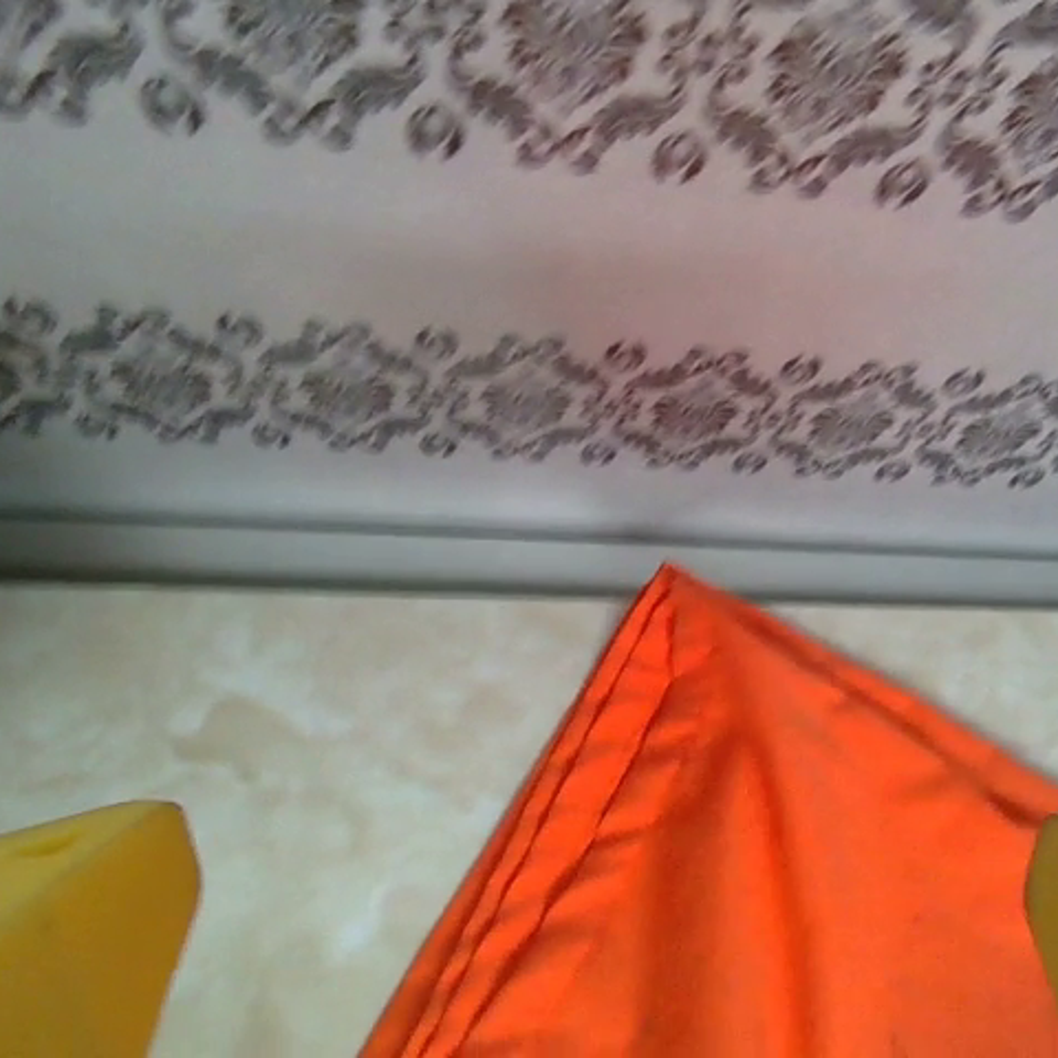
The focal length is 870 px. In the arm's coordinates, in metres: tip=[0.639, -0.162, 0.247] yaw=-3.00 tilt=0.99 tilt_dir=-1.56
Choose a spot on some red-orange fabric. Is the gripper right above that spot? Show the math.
Red-orange fabric: pixel (759, 858)
Going straight down, the gripper lands at: (480, 972)
Gap right in the picture ~ 0.091 m
Gap up in the picture ~ 0.037 m
Picture right, in the arm's axes = (cos(yaw), sin(yaw)) = (cos(-3.00), sin(-3.00)) = (-0.990, -0.141)
Picture up, in the arm's axes = (-sin(yaw), cos(yaw)) = (0.141, -0.990)
Move = gap right * picture right + gap up * picture up = 0.091 * (-0.990, -0.141) + 0.037 * (0.141, -0.990) = (-0.085, -0.049) m
New position = tip + move = (0.639, -0.162) + (-0.085, -0.049) = (0.554, -0.211) m
Distance to move = sqrt((-0.085)**2 + (-0.049)**2) = 0.098 m
Lined up (within 0.02 m)? 0.098 >= 0.02, so no
